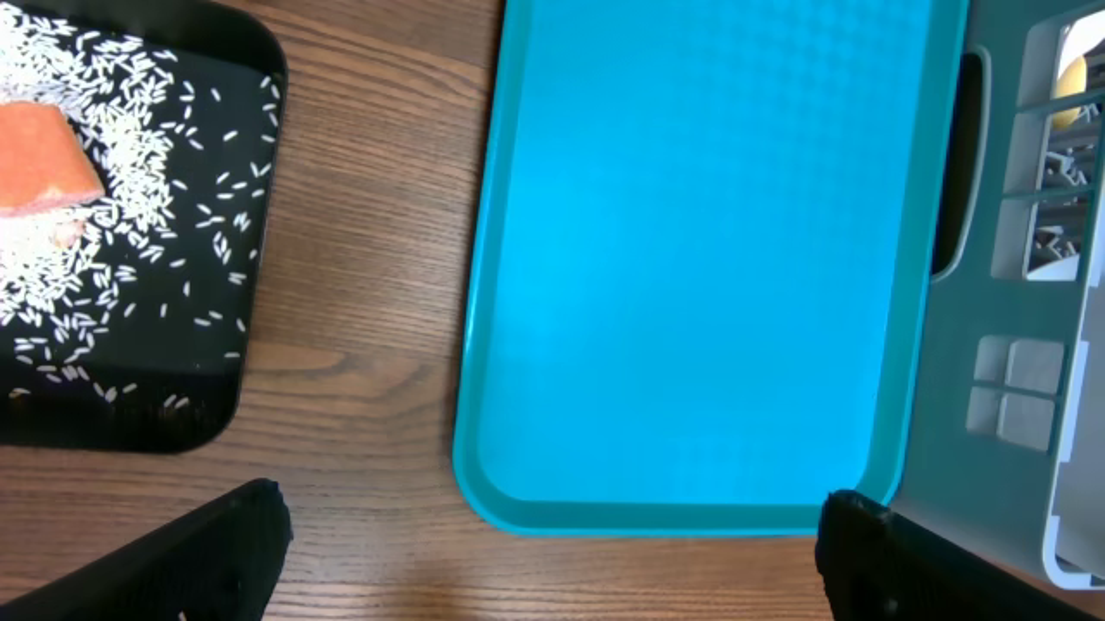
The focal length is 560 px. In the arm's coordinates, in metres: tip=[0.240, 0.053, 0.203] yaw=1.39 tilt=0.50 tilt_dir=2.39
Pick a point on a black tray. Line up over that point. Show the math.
Black tray: at (163, 354)
Spot straight below the gripper: (438, 358)
Error right in the picture ~ -0.127 m
Error up in the picture ~ 0.005 m
Picture right, in the arm's axes = (cos(yaw), sin(yaw)) = (cos(1.39), sin(1.39)) = (0.180, 0.984)
Picture up, in the arm's axes = (-sin(yaw), cos(yaw)) = (-0.984, 0.180)
Move = error right * picture right + error up * picture up = -0.127 * (0.180, 0.984) + 0.005 * (-0.984, 0.180) = (-0.028, -0.124) m
New position = tip + move = (0.240, 0.053) + (-0.028, -0.124) = (0.212, -0.071) m
Distance to move = sqrt((-0.028)**2 + (-0.124)**2) = 0.127 m
Lined up to begin with (within 0.02 m)? 0.127 >= 0.02, so no
